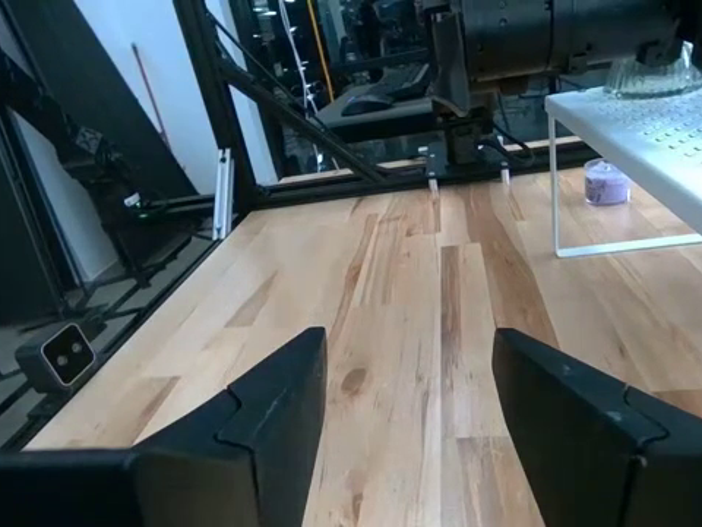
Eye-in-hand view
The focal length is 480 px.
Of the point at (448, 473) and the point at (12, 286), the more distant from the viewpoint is the point at (12, 286).
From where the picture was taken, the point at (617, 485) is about 2.4 inches away.
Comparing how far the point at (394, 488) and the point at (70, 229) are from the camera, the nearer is the point at (394, 488).
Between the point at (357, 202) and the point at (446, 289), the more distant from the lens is the point at (357, 202).
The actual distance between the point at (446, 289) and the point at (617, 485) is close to 15.8 inches.
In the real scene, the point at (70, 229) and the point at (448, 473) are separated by 124.7 inches, point to point.
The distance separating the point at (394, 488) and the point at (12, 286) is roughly 125.3 inches.
